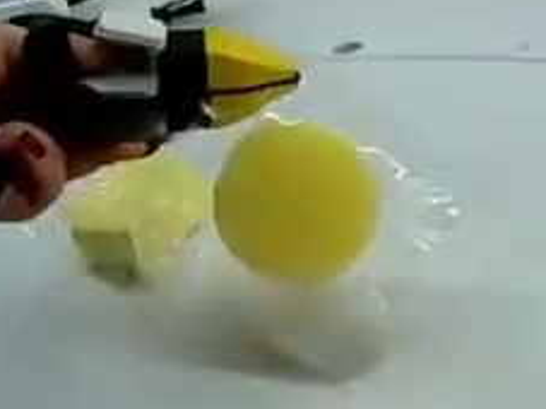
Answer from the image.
> After a horizontal mirror of the image, is the round bright yellow silicone block @ [297, 193] found to the right or left of the bagged yellow block @ [140, 208]?
Left
> For a person facing the camera, which one is on their right, the round bright yellow silicone block @ [297, 193] or the bagged yellow block @ [140, 208]?
The bagged yellow block
